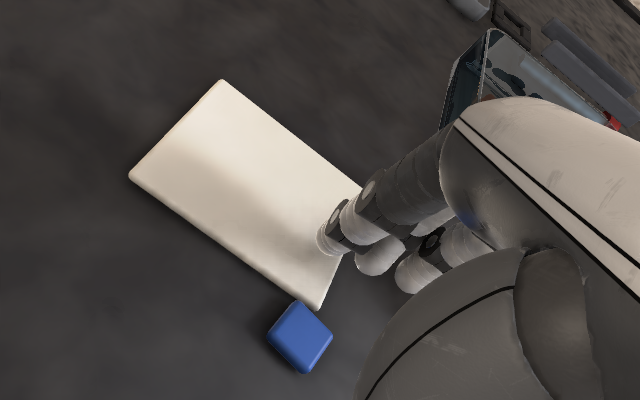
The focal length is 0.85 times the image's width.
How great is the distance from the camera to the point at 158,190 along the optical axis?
270mm

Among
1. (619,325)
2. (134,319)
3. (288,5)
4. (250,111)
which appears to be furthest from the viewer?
(288,5)

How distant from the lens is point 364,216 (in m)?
0.226

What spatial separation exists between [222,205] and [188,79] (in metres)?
0.090

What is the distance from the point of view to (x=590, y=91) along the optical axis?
1.845 ft

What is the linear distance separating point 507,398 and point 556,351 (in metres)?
0.012

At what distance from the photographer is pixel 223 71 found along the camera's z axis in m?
0.347

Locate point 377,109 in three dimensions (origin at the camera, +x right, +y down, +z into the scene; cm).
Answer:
(4.4, -7.0, 41.9)

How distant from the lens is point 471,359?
99 mm

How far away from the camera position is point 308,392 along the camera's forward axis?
0.869 feet

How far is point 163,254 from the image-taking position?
10.25 inches

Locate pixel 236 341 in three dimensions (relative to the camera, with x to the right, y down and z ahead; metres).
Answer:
(-0.040, 0.067, 0.258)

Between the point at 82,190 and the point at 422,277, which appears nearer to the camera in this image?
the point at 82,190

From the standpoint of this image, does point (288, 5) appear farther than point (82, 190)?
Yes

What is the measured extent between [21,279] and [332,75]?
0.262m

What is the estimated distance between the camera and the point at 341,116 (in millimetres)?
390

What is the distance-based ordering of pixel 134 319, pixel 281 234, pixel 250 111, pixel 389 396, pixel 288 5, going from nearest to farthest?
pixel 389 396, pixel 134 319, pixel 281 234, pixel 250 111, pixel 288 5

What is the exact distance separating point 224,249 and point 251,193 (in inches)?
1.47

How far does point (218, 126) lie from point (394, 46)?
0.231m

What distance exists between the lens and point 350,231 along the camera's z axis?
245mm

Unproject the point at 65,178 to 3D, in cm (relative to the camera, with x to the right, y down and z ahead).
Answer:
(-11.8, -1.0, 25.3)

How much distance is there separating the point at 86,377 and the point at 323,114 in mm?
230

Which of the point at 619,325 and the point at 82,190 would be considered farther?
the point at 82,190
